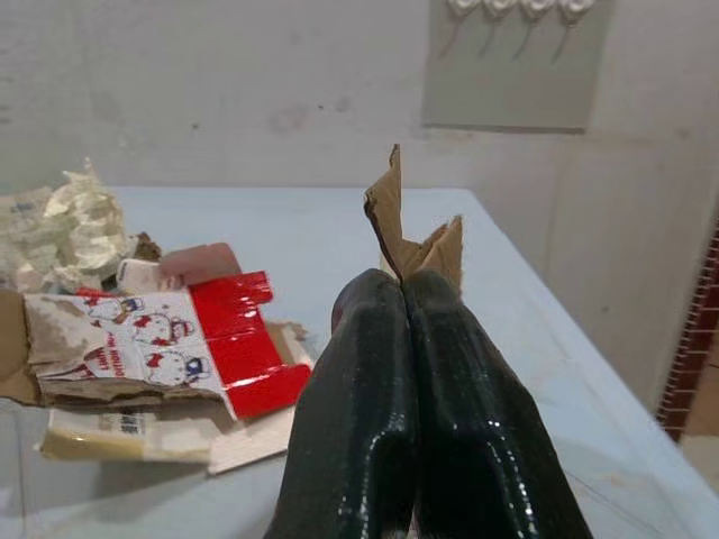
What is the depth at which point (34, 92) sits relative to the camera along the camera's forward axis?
0.858 m

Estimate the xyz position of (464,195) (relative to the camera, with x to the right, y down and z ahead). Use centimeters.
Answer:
(19.2, -12.5, 82.4)

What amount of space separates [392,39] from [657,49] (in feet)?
1.532

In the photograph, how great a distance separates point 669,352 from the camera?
3.098 feet

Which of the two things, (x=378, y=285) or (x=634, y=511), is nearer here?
(x=378, y=285)

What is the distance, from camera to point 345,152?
34.17 inches

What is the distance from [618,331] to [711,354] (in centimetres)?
18.1

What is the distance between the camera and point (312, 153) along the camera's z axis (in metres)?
0.871

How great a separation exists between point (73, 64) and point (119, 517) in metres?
0.910

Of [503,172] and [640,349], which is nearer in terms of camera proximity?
[503,172]

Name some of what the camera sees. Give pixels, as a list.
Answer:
- torn cardboard scrap [410,246]

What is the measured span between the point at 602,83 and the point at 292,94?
562 mm

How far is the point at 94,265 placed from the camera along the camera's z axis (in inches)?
15.93

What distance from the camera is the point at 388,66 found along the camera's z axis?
2.678 feet

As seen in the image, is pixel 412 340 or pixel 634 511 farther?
pixel 634 511

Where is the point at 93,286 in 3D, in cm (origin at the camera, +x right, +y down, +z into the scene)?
(-23.9, 2.0, 40.5)

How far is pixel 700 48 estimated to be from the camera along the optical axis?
791 millimetres

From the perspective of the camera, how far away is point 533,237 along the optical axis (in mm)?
887
